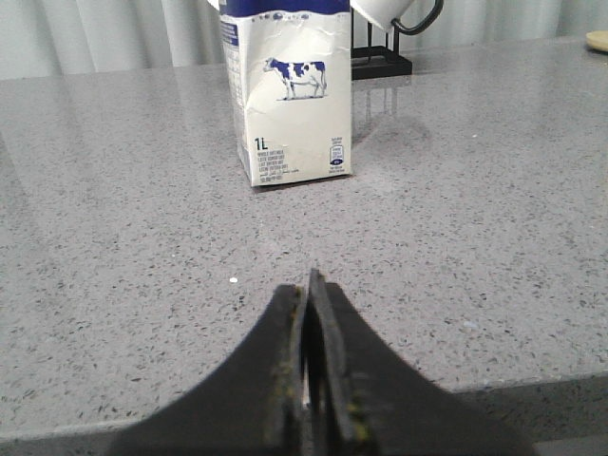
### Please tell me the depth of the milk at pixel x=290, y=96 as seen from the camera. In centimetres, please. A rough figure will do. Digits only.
30

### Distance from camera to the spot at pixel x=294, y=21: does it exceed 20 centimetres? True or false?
True.

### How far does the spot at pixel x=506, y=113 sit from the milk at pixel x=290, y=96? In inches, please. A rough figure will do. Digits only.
10

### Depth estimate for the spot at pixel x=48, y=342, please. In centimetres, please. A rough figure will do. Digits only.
21

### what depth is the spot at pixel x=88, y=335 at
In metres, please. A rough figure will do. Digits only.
0.21

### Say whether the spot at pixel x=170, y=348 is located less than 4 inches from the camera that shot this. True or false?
False.

